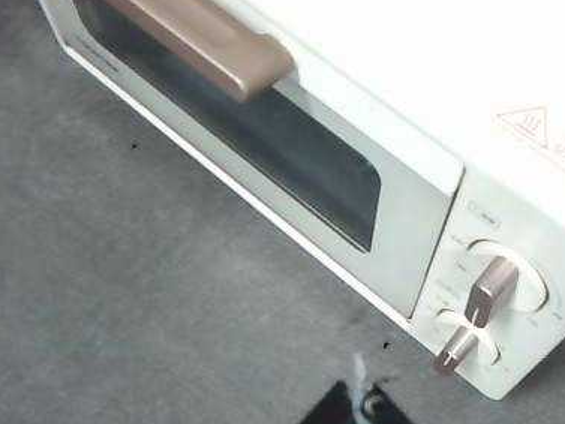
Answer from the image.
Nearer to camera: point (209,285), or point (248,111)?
point (248,111)
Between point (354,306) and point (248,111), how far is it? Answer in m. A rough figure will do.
0.15
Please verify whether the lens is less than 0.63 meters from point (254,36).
Yes
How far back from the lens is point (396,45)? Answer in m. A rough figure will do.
0.25
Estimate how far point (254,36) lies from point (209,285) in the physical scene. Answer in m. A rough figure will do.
0.20
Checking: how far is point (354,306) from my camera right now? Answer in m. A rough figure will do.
0.42
